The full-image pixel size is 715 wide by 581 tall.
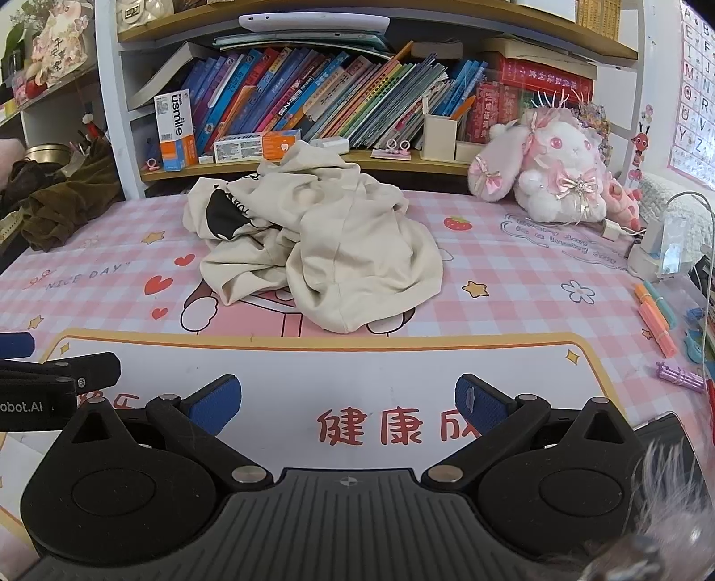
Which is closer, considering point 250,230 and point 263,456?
point 263,456

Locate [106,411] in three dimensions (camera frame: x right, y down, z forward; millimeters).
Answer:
(-63, 30, 68)

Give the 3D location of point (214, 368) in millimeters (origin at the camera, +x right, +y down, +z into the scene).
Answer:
(-96, 51, 227)

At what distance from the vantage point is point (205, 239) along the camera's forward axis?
37.5 cm

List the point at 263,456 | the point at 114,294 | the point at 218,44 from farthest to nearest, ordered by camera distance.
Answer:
the point at 218,44
the point at 114,294
the point at 263,456

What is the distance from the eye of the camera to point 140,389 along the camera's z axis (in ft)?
0.69

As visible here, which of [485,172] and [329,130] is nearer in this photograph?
[485,172]

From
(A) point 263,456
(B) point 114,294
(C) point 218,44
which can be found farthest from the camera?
(C) point 218,44

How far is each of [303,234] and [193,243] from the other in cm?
19.0

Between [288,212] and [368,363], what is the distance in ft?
0.46

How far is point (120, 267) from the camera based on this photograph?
13.35 inches

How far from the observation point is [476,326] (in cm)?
25.8

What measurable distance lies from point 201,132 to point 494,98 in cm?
52.9

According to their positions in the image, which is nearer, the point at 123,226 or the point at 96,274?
the point at 96,274

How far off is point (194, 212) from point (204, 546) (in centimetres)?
38.1

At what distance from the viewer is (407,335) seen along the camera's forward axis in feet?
0.83

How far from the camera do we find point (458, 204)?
0.45 meters

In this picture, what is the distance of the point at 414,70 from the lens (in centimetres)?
45.6

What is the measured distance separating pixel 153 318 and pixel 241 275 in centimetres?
9.3

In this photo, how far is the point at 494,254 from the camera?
346 millimetres

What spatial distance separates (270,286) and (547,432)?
244 mm

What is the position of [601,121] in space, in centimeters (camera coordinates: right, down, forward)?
(46.3, -32.0, 40.8)

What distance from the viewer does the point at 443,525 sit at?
0.140ft
